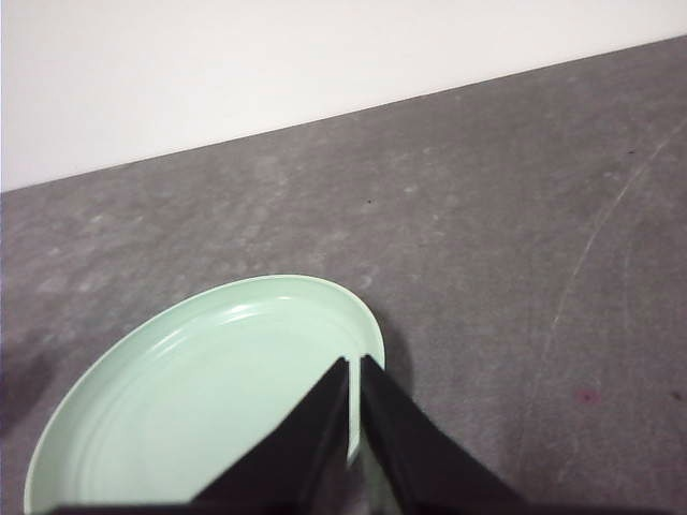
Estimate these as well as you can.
The TCP reaches the green plate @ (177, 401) after a tool-frame translation of 4.3 inches to the left, 4.8 inches down and 5.7 inches forward.
